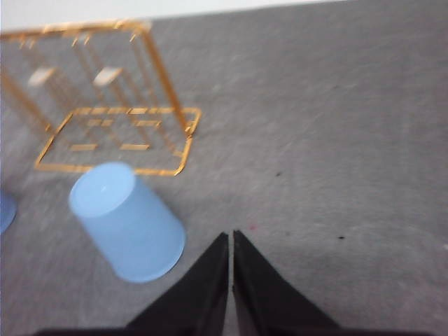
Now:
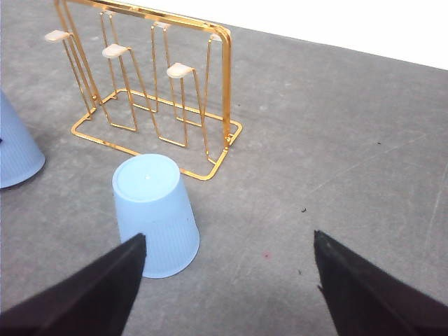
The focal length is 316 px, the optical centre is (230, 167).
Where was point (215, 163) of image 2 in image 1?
[183, 155]
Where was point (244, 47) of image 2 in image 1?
[185, 33]
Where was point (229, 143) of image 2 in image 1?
[190, 131]
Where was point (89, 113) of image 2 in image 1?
[49, 144]
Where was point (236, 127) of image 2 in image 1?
[194, 113]
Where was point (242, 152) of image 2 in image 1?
[206, 137]
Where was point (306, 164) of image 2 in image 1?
[271, 129]
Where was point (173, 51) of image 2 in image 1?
[116, 58]
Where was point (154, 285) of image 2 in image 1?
[150, 287]
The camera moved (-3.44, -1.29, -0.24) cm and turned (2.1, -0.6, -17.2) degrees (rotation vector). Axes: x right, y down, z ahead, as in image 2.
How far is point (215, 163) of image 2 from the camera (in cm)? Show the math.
Match in image 1: (183, 155)
Lens distortion: small
Corrected for the turn = (183, 155) rotated by (-2.1, 0.6, 17.2) degrees = (190, 154)
Shift in x = 190 - 215 = -25 px
Pixels from centre = 190 - 230 = -40 px
Depth = (focal length * move right - pixels from centre * move ahead) / shift = (316 * (-3.44) - (-40) * (-0.24)) / (-25) = (-1087.04 - 9.6) / (-25) = -1096.64 / (-25) = 43.9 cm
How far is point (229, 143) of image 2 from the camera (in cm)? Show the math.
Match in image 1: (190, 131)
Lens distortion: small
Corrected for the turn = (190, 131) rotated by (-2.1, 0.6, 17.2) degrees = (204, 133)
Shift in x = 204 - 229 = -25 px
Pixels from centre = 204 - 230 = -26 px
Depth = (focal length * move right - pixels from centre * move ahead) / shift = (316 * (-3.44) - (-26) * (-0.24)) / (-25) = (-1087.04 - 6.24) / (-25) = -1093.28 / (-25) = 43.7 cm
